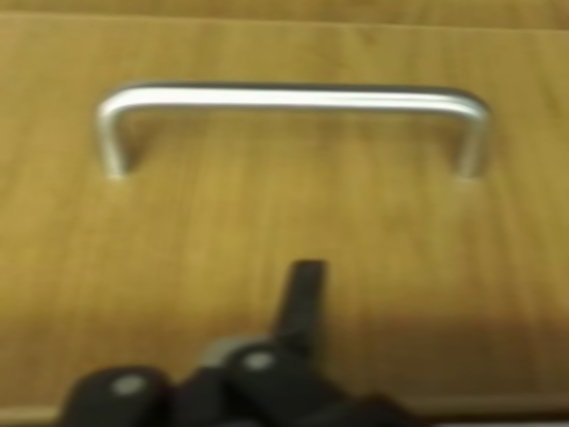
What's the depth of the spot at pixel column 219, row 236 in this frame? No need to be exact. 8 inches
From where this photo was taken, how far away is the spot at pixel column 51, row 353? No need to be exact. 7 inches
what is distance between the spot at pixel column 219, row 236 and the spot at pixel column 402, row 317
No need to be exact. 2 inches
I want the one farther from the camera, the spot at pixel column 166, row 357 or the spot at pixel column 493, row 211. the spot at pixel column 493, row 211
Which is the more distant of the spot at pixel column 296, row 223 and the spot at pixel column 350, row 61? the spot at pixel column 350, row 61
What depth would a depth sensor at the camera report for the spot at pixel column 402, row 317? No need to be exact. 7 inches
